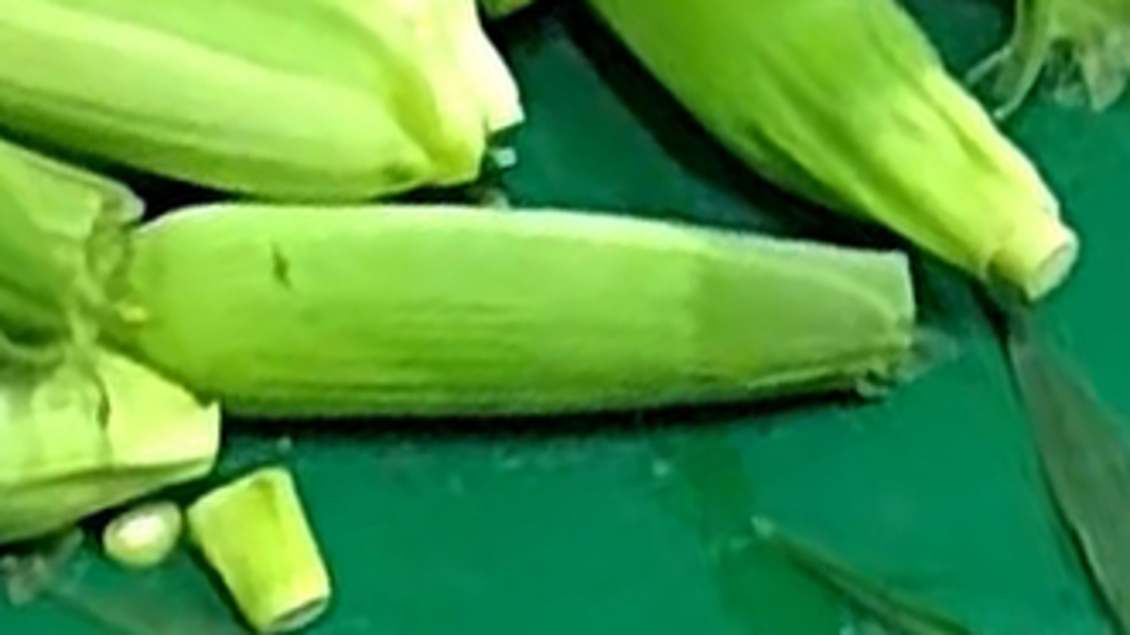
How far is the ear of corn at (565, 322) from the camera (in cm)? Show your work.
Edge pixels: (120, 307), (917, 307)
Actual size ≈ 20.5 cm
Apparent size = 917 - 120 = 797 px
Focal length ≈ 2500 px
Depth = focal length * actual size / apparent size = 2500 * 20.5 / 797 = 64.3 cm
